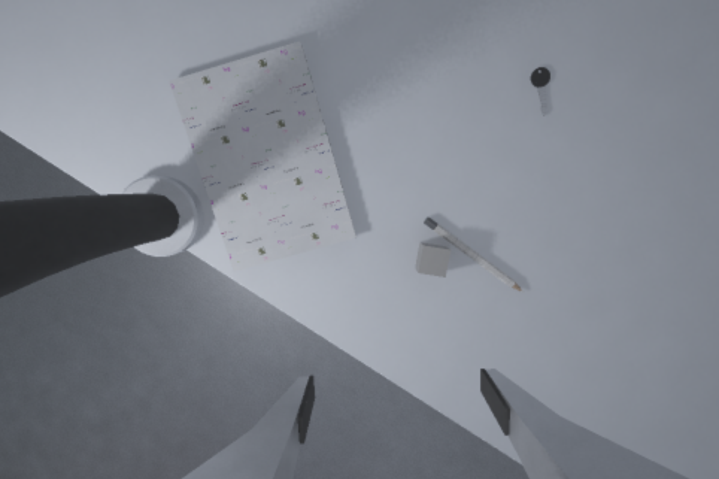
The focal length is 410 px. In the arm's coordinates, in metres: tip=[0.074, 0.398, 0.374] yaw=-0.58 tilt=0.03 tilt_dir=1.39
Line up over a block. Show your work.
Block: at (433, 260)
Spot straight below the gripper: (380, 264)
Error right in the image ≈ 0.057 m
Error up in the image ≈ 0.008 m
Image right, in the arm's axes = (cos(yaw), sin(yaw)) = (cos(-0.58), sin(-0.58)) = (0.836, -0.548)
Image up, in the arm's axes = (-sin(yaw), cos(yaw)) = (0.548, 0.836)
Move = error right × image right + error up × image up = 0.057 × (0.836, -0.548) + 0.008 × (0.548, 0.836) = (0.052, -0.025) m
Target = tip + move = (0.074, 0.398) + (0.052, -0.025) = (0.126, 0.373) m
Distance to move = √(0.052² + (-0.025)²) = 0.058 m
Lined up already (within 0.02 m)? 0.058 ≥ 0.02, so no
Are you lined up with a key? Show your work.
Key: at (540, 85)
Spot straight below the gripper: (380, 264)
Error right in the image ≈ 0.180 m
Error up in the image ≈ 0.190 m
Image right, in the arm's axes = (cos(yaw), sin(yaw)) = (cos(-0.58), sin(-0.58)) = (0.836, -0.548)
Image up, in the arm's axes = (-sin(yaw), cos(yaw)) = (0.548, 0.836)
Move = error right × image right + error up × image up = 0.180 × (0.836, -0.548) + 0.190 × (0.548, 0.836) = (0.255, 0.060) m
Target = tip + move = (0.074, 0.398) + (0.255, 0.060) = (0.329, 0.458) m
Distance to move = √(0.255² + 0.060²) = 0.262 m
Lined up (within 0.02 m)? 0.262 ≥ 0.02, so no
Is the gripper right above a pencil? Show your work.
Pencil: at (472, 254)
Spot straight below the gripper: (380, 264)
Error right in the image ≈ 0.105 m
Error up in the image ≈ 0.009 m
Image right, in the arm's axes = (cos(yaw), sin(yaw)) = (cos(-0.58), sin(-0.58)) = (0.836, -0.548)
Image up, in the arm's axes = (-sin(yaw), cos(yaw)) = (0.548, 0.836)
Move = error right × image right + error up × image up = 0.105 × (0.836, -0.548) + 0.009 × (0.548, 0.836) = (0.093, -0.050) m
Target = tip + move = (0.074, 0.398) + (0.093, -0.050) = (0.167, 0.348) m
Distance to move = √(0.093² + (-0.050)²) = 0.106 m
Lined up (within 0.02 m)? 0.106 ≥ 0.02, so no
